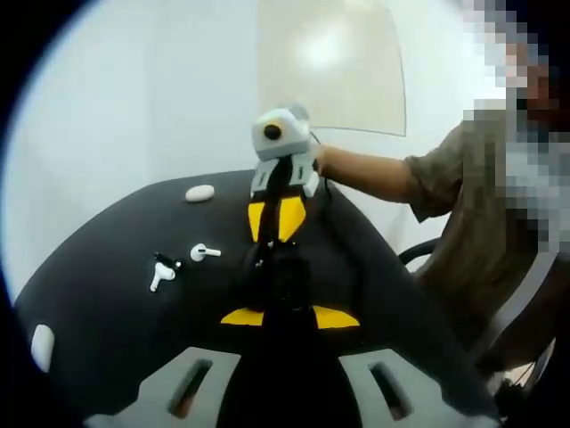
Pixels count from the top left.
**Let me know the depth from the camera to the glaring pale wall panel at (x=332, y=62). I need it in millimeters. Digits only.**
499

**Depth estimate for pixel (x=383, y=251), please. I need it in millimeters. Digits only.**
186

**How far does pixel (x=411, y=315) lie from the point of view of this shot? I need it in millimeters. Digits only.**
107

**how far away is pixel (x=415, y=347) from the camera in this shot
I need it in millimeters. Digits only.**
82

